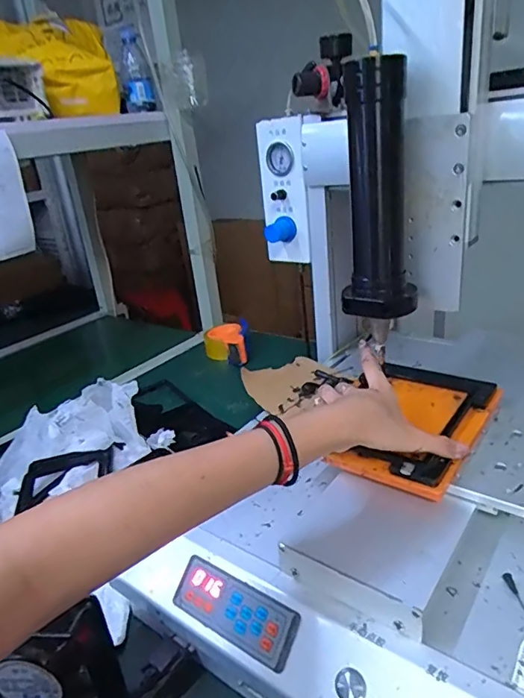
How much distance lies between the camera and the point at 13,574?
0.25 metres

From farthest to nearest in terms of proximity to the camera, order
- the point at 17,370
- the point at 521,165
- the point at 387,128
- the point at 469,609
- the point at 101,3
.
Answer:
1. the point at 101,3
2. the point at 17,370
3. the point at 521,165
4. the point at 387,128
5. the point at 469,609

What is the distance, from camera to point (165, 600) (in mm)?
454

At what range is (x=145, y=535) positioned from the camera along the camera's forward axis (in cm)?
31.0

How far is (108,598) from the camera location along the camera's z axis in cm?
53.3

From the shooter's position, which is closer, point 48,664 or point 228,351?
point 48,664

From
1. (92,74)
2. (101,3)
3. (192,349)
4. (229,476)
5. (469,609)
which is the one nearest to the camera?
(229,476)

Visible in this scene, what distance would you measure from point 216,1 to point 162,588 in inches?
47.13

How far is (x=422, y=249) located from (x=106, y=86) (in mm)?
804

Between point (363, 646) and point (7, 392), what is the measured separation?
1381 millimetres

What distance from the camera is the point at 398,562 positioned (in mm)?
378

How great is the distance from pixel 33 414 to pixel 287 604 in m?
0.63

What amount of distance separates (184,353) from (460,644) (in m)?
0.95

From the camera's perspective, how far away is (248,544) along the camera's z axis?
1.482ft

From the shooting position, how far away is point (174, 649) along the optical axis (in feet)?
1.53

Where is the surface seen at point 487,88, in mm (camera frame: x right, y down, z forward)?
(226, -262, 503)

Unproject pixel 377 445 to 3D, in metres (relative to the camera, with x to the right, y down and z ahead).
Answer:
(0.092, 0.077, 0.397)

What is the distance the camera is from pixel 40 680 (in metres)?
0.41

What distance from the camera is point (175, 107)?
1.09m

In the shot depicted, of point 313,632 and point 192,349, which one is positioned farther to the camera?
point 192,349

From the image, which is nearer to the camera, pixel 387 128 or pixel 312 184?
pixel 387 128

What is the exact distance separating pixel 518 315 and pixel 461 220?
1.53 m

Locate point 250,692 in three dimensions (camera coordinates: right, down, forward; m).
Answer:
(-0.010, 0.301, 0.437)
